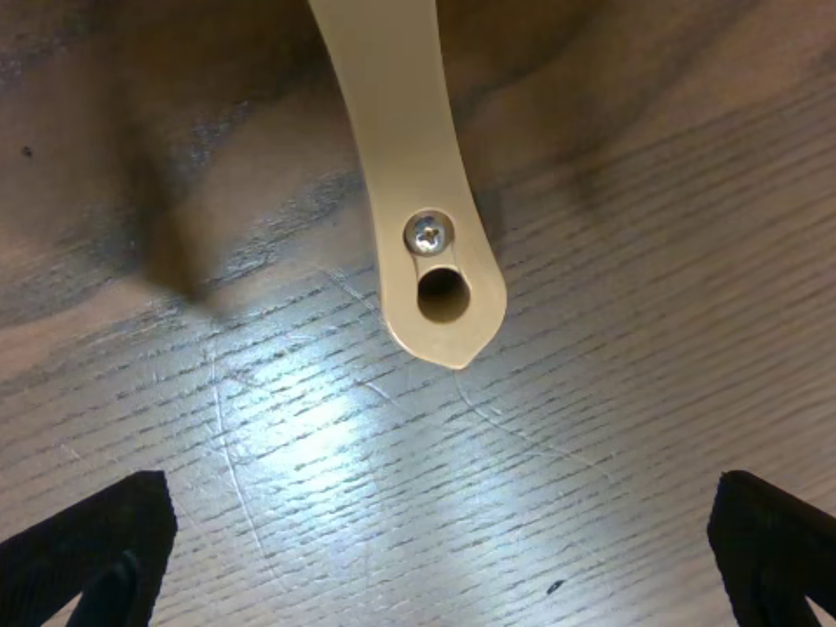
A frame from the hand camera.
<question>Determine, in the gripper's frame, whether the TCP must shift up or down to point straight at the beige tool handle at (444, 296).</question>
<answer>up</answer>
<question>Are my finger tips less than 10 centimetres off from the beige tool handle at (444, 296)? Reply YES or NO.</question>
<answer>YES</answer>
